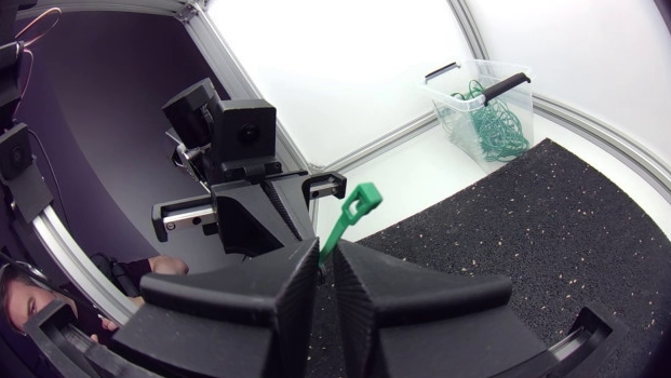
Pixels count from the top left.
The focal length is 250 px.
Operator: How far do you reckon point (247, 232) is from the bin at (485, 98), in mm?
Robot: Roughly 385 mm.
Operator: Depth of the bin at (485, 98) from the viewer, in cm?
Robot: Approximately 32 cm.
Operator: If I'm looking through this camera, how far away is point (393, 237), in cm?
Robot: About 44 cm from the camera.
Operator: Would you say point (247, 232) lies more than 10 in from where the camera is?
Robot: No.
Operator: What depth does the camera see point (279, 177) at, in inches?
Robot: Roughly 7 in.
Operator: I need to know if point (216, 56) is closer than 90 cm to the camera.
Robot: Yes.
